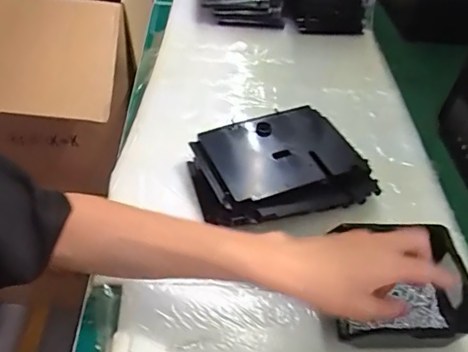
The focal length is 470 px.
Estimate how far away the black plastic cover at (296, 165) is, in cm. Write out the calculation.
Endpoints: (197, 198), (365, 159)
Real size ≈ 21.6 cm
Size in the image = √((365 - 197)² + (198 - 159)²) = 172 px
Depth = focal length × real size / size in the image = 470 × 21.6 / 172 = 59.0 cm
